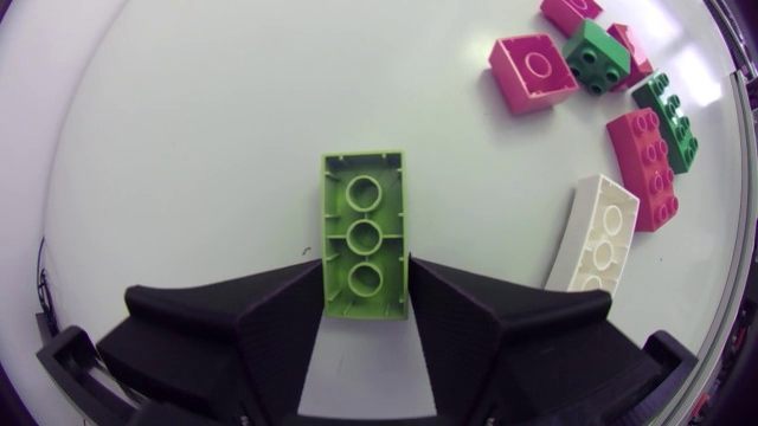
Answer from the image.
Operator: what is distance of the lime green brick to the camera
Robot: Approximately 3.9 in
Operator: Wider than 2 in? I mean the lime green brick. (Y/N)
Robot: N
